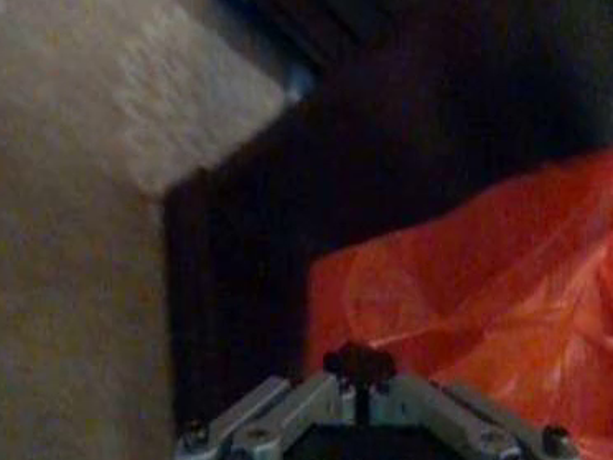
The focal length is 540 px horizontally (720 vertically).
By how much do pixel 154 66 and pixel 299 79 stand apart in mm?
437

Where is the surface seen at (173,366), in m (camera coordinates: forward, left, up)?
(0.667, 0.159, -0.123)

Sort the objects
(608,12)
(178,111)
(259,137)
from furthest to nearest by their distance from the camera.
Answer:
(178,111)
(259,137)
(608,12)

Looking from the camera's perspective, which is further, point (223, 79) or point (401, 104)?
point (223, 79)

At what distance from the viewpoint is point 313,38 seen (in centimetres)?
110.0

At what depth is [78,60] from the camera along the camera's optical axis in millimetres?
703

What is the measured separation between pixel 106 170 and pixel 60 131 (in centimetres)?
6.5

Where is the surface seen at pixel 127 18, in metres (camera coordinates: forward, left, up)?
(0.802, 0.266, 0.238)

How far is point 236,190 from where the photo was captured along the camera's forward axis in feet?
2.249

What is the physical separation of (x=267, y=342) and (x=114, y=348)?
17.0cm

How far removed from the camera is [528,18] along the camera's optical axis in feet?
1.695

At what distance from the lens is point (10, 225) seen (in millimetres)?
563

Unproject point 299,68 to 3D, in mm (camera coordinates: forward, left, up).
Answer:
(1209, 15, 276)

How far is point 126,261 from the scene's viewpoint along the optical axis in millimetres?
665

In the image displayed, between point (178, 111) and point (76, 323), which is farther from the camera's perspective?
point (178, 111)

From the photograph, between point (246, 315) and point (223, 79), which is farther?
point (223, 79)

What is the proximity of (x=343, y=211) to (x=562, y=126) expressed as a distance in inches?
9.29

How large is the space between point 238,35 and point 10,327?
2.087ft

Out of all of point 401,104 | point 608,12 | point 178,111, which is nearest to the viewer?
point 608,12

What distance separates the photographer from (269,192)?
2.168 ft

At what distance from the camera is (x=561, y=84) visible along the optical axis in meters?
0.494

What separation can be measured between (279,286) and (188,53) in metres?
0.412

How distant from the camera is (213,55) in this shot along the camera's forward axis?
95.2 centimetres
